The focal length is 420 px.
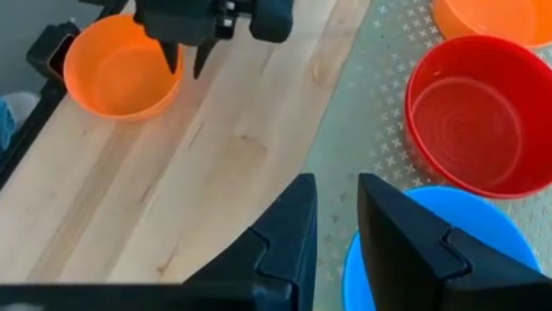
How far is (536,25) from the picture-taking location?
33.7cm

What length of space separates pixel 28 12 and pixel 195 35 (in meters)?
1.389

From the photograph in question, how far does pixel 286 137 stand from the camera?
466 mm

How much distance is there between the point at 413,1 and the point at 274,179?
222mm

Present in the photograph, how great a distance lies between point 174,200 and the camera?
0.445m

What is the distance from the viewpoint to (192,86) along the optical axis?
0.482 meters

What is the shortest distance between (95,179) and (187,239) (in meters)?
0.114

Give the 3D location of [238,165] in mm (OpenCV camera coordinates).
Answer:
(-39, 10, 456)

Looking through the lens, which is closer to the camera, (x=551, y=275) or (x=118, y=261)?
(x=551, y=275)

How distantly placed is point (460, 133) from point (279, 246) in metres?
0.285

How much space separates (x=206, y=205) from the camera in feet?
1.455

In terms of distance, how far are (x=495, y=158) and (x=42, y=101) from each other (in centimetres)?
45.3

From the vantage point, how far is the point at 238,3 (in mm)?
374

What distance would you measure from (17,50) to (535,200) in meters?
1.534

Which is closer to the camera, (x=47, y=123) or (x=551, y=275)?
(x=551, y=275)

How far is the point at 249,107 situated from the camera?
18.72 inches

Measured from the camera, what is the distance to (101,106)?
467 mm

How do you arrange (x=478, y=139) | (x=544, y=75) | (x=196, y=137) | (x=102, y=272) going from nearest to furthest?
(x=544, y=75) → (x=478, y=139) → (x=102, y=272) → (x=196, y=137)

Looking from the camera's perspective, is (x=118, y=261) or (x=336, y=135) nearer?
(x=336, y=135)

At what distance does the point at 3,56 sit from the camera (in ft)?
4.548

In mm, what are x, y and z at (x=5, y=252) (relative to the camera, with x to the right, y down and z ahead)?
(-257, 92, 429)

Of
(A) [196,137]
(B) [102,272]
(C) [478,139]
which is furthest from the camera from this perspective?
(A) [196,137]

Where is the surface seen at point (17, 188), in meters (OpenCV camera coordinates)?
(-0.259, 0.033, 0.447)
